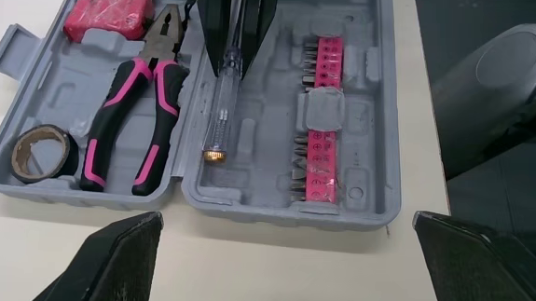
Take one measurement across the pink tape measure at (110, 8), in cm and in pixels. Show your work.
Physical size ≈ 6.0 cm
Opposite edges: (72, 10), (153, 7)
Apparent size = √((153 − 72)² + (10 − 7)²) = 81 px
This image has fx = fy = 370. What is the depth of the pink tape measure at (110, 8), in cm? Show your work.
Distance = focal length × physical size / apparent size = 370 × 6.0 / 81 = 27.4 cm
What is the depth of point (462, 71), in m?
0.360
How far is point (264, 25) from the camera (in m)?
0.205
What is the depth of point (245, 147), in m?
0.222
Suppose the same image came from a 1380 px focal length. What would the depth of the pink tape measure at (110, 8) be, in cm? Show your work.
Distance = focal length × physical size / apparent size = 1380 × 6.0 / 81 = 102.2 cm
